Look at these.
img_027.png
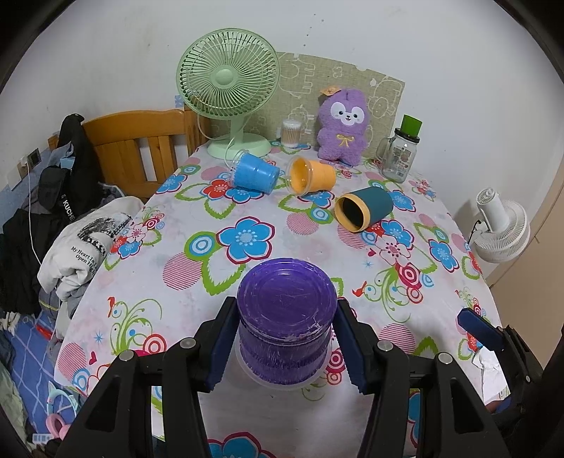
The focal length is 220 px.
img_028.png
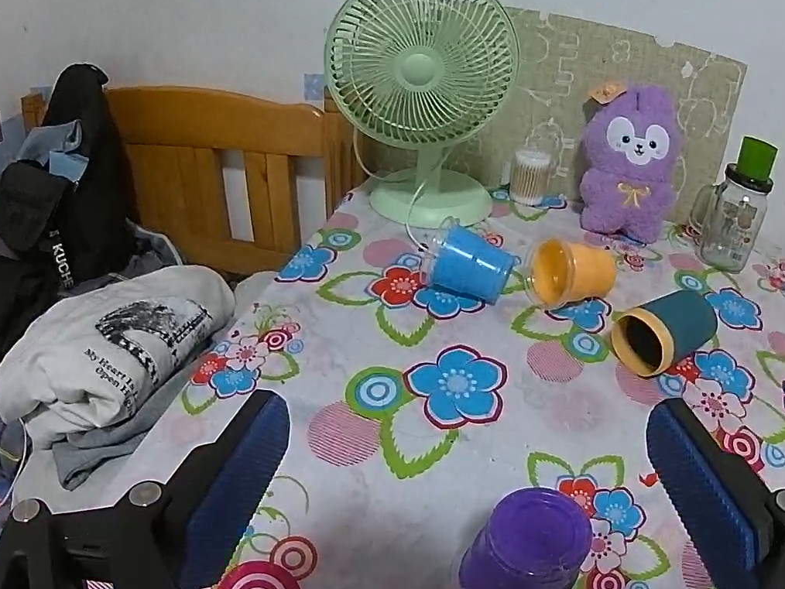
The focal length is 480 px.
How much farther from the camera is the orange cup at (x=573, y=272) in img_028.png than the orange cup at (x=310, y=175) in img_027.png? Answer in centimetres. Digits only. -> 9.5
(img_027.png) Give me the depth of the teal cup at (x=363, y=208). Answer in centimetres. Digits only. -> 31.6
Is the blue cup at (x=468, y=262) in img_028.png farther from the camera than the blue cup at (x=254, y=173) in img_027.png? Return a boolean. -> True
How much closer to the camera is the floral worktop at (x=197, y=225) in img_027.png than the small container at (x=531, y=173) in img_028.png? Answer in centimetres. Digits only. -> 36.3
